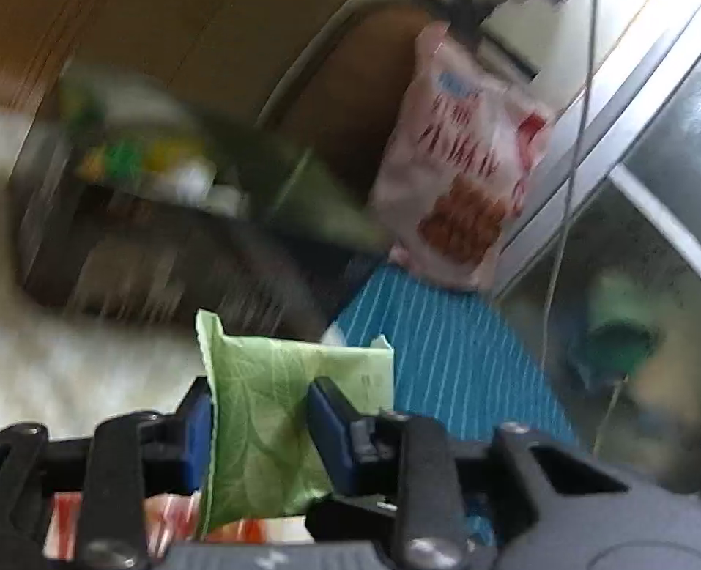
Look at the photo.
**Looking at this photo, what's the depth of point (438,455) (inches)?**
Close to 3.5 in.

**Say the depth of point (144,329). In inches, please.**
10.1 in.

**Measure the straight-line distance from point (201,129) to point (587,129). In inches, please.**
I'd say 21.2 in.

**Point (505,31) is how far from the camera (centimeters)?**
It's 53.7 cm away.

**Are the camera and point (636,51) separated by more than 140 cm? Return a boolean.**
false

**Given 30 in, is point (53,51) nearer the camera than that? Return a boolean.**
true

